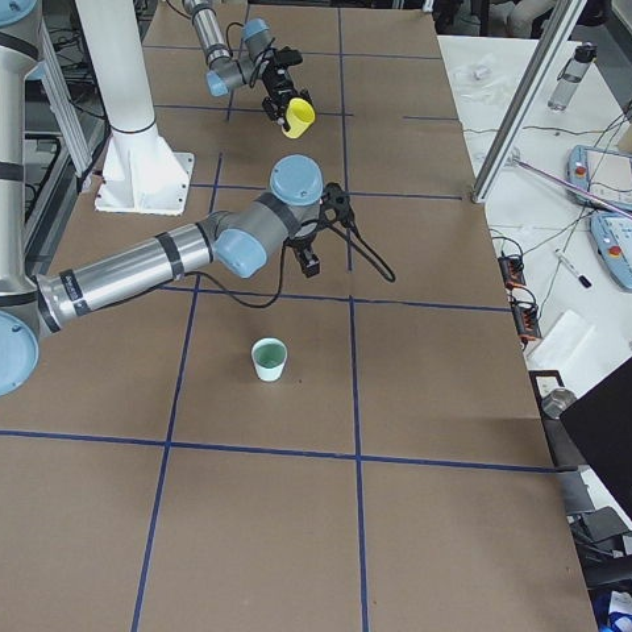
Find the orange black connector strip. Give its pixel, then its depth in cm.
(527, 316), 128.4 cm
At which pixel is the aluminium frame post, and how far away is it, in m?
(560, 20), 1.019 m
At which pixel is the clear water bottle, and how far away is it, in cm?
(569, 77), 182.5 cm
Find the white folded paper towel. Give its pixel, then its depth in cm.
(570, 333), 128.1 cm
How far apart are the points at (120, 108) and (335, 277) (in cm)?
69.1
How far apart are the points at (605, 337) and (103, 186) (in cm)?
146.4
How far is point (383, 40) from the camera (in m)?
1.987
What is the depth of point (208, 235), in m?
0.814
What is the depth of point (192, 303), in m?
1.232
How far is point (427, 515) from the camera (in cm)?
94.0
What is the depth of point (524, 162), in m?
1.707
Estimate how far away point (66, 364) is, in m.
1.130
